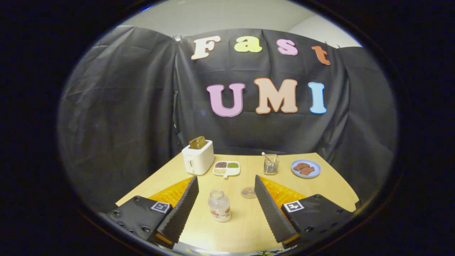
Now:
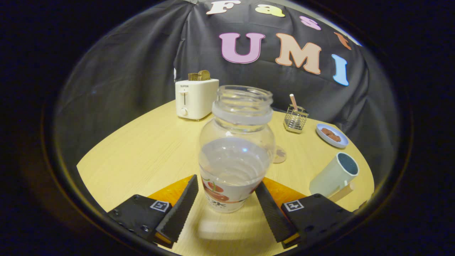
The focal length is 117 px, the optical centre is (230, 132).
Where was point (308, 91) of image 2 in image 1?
[287, 130]
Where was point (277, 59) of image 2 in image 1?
[257, 109]
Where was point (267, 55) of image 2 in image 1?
[249, 105]
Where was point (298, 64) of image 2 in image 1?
[275, 109]
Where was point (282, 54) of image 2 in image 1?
[261, 103]
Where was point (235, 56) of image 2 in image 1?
[223, 110]
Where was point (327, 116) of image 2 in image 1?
[308, 147]
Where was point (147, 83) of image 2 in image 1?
[155, 140]
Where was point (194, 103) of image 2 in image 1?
[198, 166]
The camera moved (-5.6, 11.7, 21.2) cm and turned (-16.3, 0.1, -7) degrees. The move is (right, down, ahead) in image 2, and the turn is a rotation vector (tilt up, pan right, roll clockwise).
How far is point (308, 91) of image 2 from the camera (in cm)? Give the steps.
In image 1: (287, 130)
Lens distortion: too large to triangulate
Depth by eye ≈ 61.7 cm
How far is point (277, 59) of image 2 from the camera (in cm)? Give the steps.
In image 1: (257, 109)
Lens distortion: too large to triangulate
Depth by eye ≈ 56.0 cm
